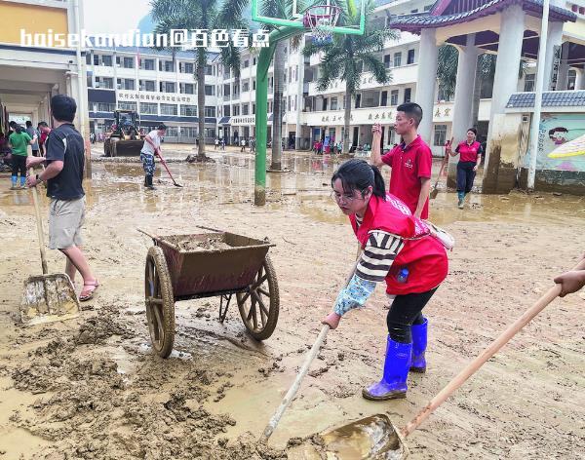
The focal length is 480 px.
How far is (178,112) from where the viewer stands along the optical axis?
199 feet

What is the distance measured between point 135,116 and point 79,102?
15742 millimetres

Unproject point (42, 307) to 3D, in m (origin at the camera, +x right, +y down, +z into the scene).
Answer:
(-2.11, 0.65, 4.04)

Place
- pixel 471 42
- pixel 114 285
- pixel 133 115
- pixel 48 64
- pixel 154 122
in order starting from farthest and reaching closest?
pixel 154 122 → pixel 133 115 → pixel 471 42 → pixel 48 64 → pixel 114 285

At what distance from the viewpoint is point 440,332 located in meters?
4.09

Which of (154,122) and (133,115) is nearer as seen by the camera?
(133,115)

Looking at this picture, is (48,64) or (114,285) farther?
(48,64)

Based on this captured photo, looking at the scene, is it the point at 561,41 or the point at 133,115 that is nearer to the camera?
the point at 561,41

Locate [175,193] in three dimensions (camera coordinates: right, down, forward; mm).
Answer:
(-2994, -939, 12273)

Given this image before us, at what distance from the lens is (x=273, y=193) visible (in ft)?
42.7

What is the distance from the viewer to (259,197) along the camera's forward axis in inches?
415

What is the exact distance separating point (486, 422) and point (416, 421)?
700 mm

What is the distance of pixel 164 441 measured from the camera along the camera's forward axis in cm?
249

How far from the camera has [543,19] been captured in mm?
13211

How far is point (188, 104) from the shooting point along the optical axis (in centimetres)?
6144

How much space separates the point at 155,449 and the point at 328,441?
0.89m

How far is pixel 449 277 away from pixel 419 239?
321 centimetres

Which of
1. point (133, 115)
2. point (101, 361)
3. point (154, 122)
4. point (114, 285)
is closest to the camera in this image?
point (101, 361)

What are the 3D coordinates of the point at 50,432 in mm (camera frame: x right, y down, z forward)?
(-1296, 1082, 2555)

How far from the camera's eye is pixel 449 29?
15.7 meters

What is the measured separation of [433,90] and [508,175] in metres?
4.24

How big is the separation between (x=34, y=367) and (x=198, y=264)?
4.21ft

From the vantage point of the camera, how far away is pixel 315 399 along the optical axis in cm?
300
